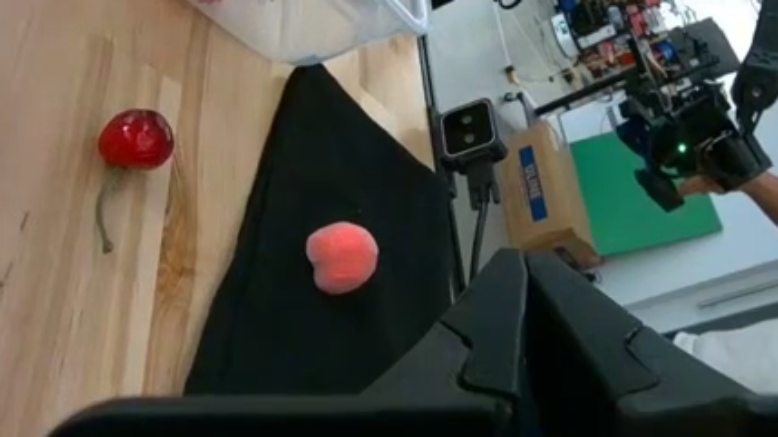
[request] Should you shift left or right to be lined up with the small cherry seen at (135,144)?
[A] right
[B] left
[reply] [B] left
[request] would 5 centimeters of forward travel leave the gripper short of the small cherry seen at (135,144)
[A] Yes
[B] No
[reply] [A] Yes
